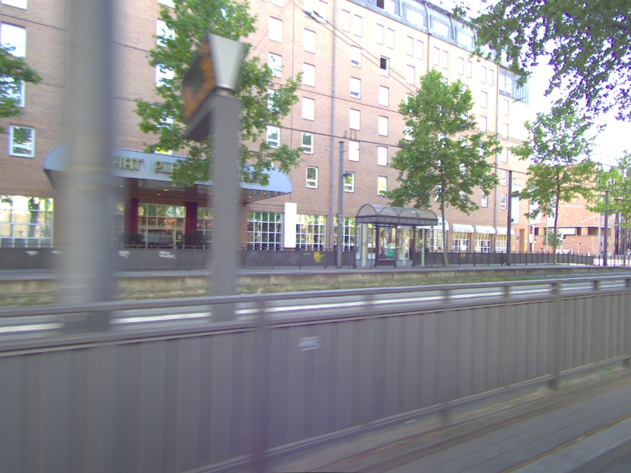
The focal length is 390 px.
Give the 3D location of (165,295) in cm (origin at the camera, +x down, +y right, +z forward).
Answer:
(151, -399, 1041)

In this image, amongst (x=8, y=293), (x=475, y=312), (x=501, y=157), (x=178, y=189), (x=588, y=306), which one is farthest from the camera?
(x=501, y=157)

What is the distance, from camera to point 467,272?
19.7 meters

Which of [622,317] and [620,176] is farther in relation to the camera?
[620,176]

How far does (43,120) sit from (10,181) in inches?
1052

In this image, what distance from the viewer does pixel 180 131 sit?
5.51 meters

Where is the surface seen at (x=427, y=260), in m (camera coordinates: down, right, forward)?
(1.37, 6.68, 23.08)

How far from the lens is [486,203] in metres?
45.3

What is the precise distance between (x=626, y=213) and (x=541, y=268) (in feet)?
60.3

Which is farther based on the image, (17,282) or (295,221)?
(295,221)

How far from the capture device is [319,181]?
3346 cm

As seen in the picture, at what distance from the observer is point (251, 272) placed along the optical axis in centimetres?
1408

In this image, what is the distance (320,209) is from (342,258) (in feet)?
45.6

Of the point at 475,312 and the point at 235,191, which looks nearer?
the point at 235,191

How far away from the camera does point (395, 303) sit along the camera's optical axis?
7441 mm

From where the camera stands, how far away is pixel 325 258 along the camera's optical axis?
1944 centimetres

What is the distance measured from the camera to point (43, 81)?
1757 millimetres

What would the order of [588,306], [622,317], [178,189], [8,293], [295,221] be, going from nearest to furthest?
[588,306] < [622,317] < [8,293] < [178,189] < [295,221]

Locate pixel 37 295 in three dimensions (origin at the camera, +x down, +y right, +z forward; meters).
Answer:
(1.42, -6.95, 9.83)

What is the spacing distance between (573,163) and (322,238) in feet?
68.5

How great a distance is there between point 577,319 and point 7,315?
8.74 m

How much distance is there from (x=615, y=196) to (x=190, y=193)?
36.8 metres

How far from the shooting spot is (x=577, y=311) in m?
3.66
